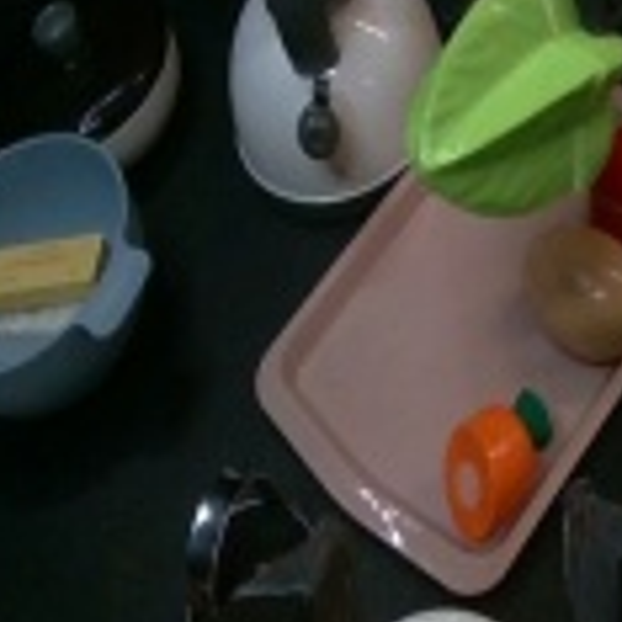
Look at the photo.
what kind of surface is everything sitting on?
it's all on a dark, nearly black surface.

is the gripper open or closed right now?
it looks open, with its dark fingers spread apart at the bottom of the view.

What's the depth to the brown round fruit at (598,289), in centimeters?
33.1 cm

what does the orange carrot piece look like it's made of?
it looks like smooth, shiny plastic or painted wood, like a toy.

I'd like the distance from the camera to the surface at (332,162). Use centimeters.
40.2 cm

Tell me the distance between the surface at (358,257) and the surface at (300,390). Use centimeters.
5.6 cm

Tell me how far into the scene the surface at (433,348) sits, measured from the camera. Use centimeters.
37.1 cm

